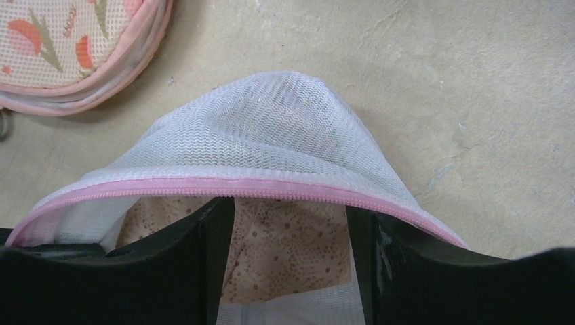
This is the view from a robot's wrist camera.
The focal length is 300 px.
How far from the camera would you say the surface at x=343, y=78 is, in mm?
179 millimetres

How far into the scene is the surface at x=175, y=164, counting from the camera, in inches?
3.9 inches

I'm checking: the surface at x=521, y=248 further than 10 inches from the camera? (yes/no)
no

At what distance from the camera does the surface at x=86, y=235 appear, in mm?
135 millimetres

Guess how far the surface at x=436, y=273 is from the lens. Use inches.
2.2 inches

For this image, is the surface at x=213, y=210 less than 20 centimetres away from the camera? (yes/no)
yes

